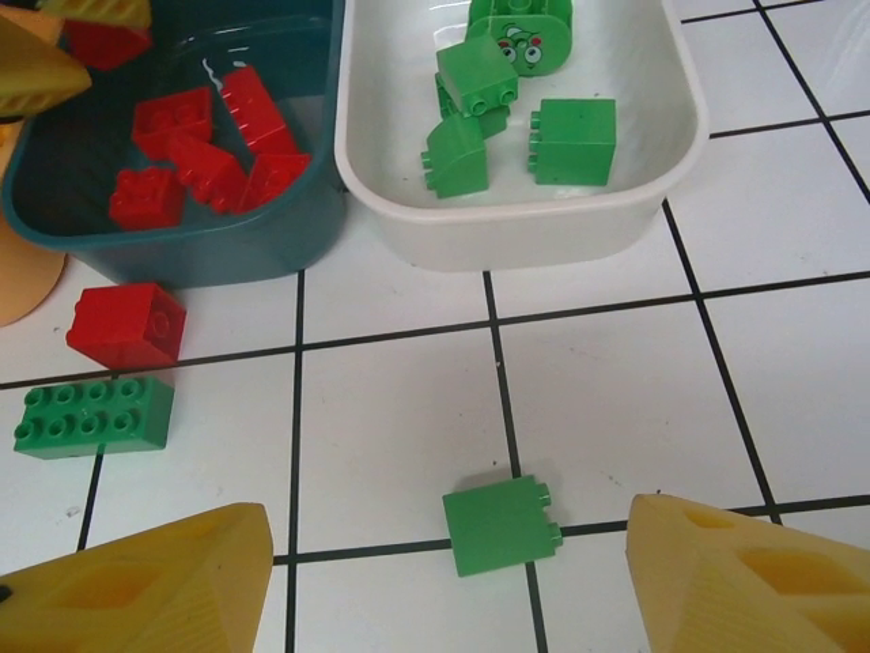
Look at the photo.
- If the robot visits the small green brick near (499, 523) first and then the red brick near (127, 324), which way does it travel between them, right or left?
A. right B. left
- B
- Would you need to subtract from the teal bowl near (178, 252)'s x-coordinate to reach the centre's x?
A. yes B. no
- B
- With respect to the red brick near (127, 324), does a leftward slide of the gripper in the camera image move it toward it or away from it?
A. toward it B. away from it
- A
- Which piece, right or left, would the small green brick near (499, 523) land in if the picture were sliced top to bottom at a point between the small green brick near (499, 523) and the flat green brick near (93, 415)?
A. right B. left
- A
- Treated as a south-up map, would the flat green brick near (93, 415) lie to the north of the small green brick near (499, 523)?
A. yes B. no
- B
